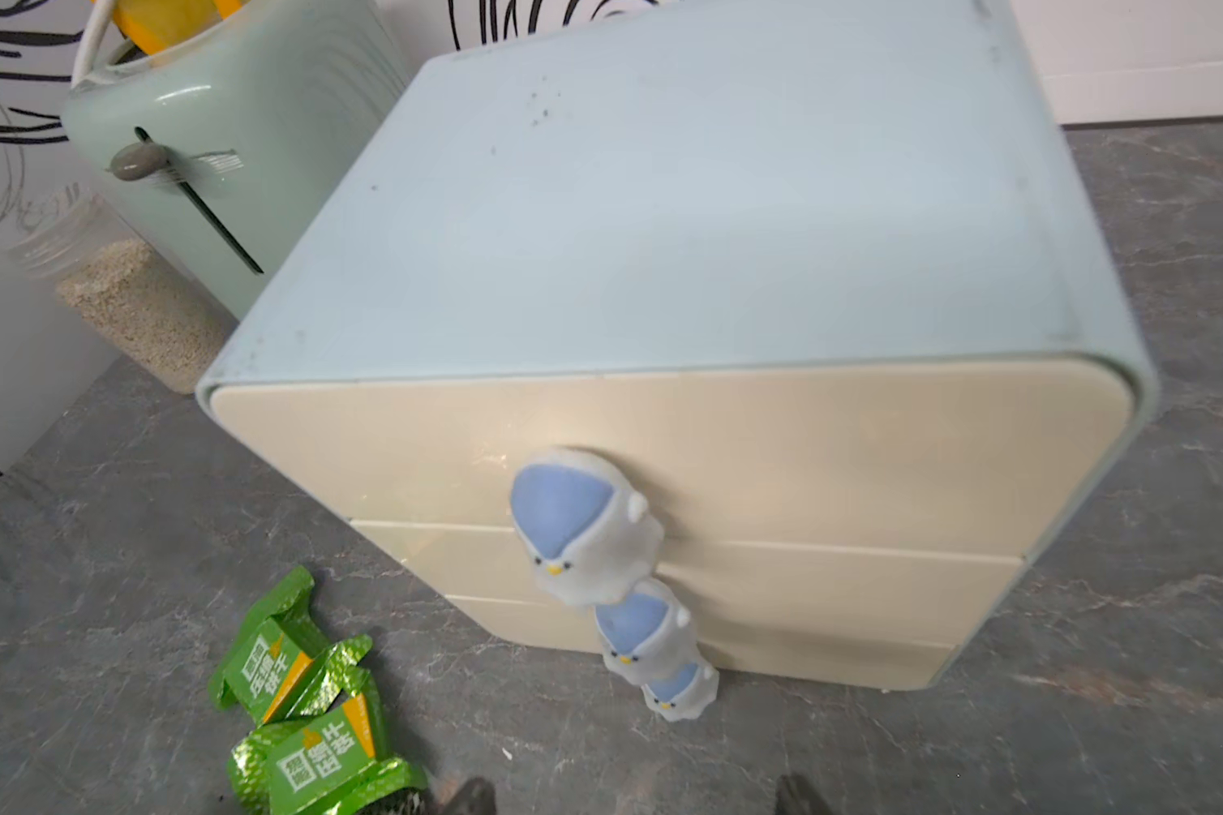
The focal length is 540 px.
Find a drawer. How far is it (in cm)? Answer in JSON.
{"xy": [673, 249], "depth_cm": 9.7}
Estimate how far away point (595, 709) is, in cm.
22.4
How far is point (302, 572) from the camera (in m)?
0.289
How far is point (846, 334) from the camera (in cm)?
7.8
